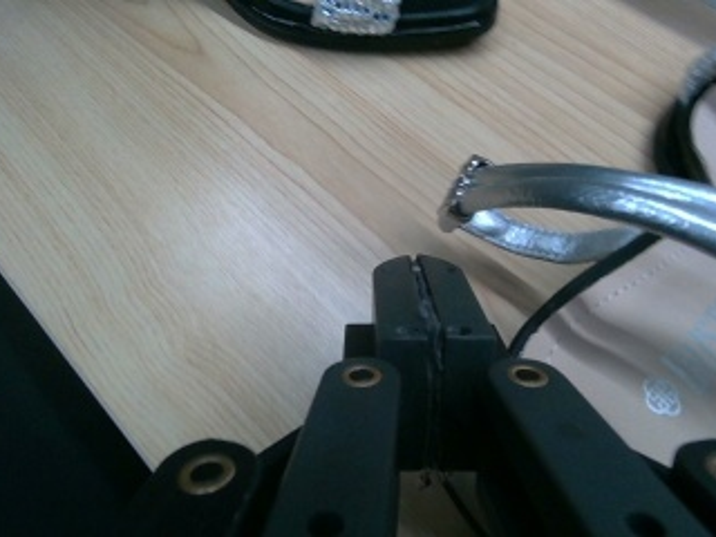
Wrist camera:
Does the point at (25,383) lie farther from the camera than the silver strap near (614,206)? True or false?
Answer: True
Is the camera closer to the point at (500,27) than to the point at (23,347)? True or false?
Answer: False
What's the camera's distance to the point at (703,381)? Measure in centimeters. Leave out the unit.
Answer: 14.0
